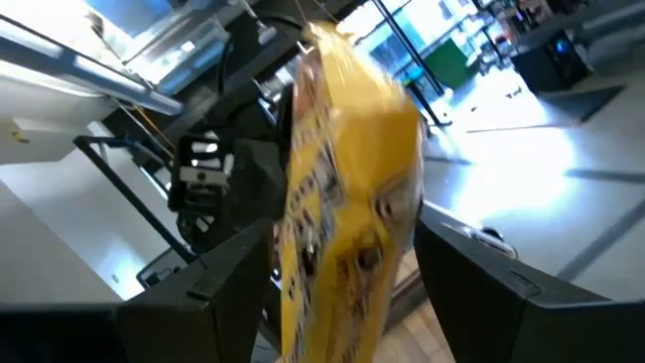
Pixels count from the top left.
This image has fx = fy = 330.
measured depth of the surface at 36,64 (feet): 7.5
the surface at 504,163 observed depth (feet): 9.0
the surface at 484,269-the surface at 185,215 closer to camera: surface at 484,269
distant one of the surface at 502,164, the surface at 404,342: surface at 502,164
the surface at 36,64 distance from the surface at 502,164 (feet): 11.9
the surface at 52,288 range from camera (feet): 9.8
